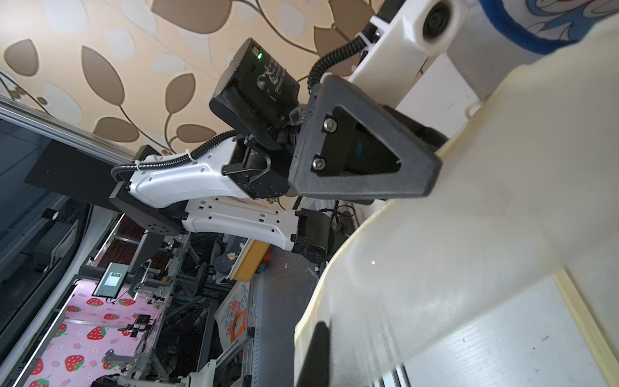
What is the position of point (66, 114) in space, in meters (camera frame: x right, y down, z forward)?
(-0.606, -0.182, 0.656)

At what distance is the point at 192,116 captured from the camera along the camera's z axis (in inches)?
26.68

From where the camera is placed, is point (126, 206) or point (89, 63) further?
point (89, 63)

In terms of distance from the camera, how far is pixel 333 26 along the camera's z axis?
56.6cm

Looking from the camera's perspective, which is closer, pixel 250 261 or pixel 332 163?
pixel 332 163

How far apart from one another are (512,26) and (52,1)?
788 millimetres

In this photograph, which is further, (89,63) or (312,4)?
(89,63)

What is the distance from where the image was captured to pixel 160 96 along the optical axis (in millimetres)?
640

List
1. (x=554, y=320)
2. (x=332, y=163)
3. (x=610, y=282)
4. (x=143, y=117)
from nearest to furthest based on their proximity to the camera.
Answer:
(x=332, y=163)
(x=610, y=282)
(x=554, y=320)
(x=143, y=117)

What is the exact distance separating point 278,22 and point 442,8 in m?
0.531

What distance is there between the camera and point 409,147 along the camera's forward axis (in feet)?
0.309

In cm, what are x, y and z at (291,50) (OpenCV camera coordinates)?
(-4.0, -31.9, 59.0)

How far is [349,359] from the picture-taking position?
75 millimetres

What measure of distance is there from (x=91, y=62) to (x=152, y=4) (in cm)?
20.0

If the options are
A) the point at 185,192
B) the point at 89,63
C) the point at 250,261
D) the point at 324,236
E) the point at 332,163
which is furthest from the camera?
the point at 250,261

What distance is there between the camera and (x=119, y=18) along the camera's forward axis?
1.770 ft

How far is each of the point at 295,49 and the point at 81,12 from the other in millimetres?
434

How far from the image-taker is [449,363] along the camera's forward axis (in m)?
0.303

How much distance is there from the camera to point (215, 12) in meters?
0.538

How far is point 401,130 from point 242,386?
2.793 ft

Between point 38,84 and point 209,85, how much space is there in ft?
1.243

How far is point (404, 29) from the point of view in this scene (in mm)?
126

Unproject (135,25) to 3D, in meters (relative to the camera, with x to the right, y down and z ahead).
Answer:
(-0.366, -0.331, 0.547)
